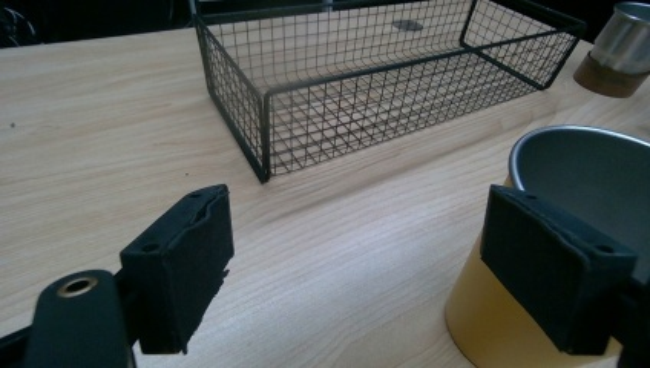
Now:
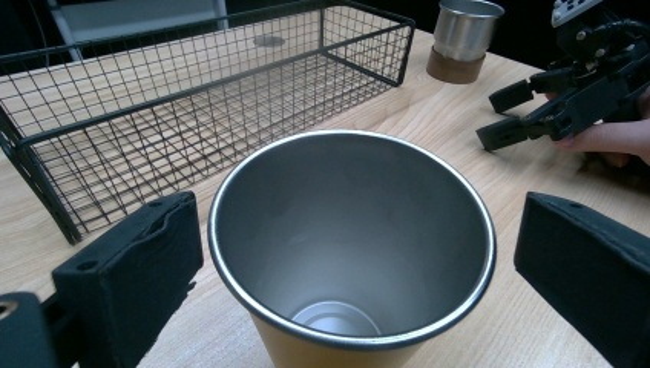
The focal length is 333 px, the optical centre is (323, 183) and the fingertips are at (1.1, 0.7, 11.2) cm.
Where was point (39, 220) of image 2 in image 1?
[232, 157]
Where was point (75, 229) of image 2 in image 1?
[269, 170]
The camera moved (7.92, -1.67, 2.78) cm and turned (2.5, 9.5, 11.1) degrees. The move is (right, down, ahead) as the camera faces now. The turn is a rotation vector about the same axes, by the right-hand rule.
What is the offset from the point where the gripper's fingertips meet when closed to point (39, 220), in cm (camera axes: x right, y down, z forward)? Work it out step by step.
Match in image 1: (232, 157)
Lens distortion: small
With the camera's turn undone = (232, 157) rotated by (-2.5, -9.5, -11.1) degrees = (168, 195)
Shift in x = 168 - 39 = 129 px
Pixels from centre = 168 - 323 = -155 px
Depth = (focal length · move right - pixels from centre · move ahead) / shift = (333 · 7.92 - (-155) · 2.78) / 129 = (2637.36 - (-430.9)) / 129 = 3068.26 / 129 = 23.8 cm
Right of the camera ≈ -20.6 cm
Down from the camera ≈ 2.7 cm
Offset = (right, down, depth) - fingertips = (-20.6, 2.7, 23.8) - (1.1, 0.7, 11.2) = (-21.7, 2.0, 12.6) cm
Between the fingers? no
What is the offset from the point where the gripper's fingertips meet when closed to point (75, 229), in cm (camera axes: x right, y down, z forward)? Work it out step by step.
Match in image 1: (269, 170)
Lens distortion: small
With the camera's turn undone = (269, 170) rotated by (-2.5, -9.5, -11.1) degrees = (210, 201)
Shift in x = 210 - 75 = 135 px
Pixels from centre = 210 - 323 = -113 px
Depth = (focal length · move right - pixels from centre · move ahead) / shift = (333 · 7.92 - (-113) · 2.78) / 135 = (2637.36 - (-314.14)) / 135 = 2951.5 / 135 = 21.9 cm
Right of the camera ≈ -16.5 cm
Down from the camera ≈ 3.1 cm
Offset = (right, down, depth) - fingertips = (-16.5, 3.1, 21.9) - (1.1, 0.7, 11.2) = (-17.6, 2.4, 10.7) cm
Between the fingers? no
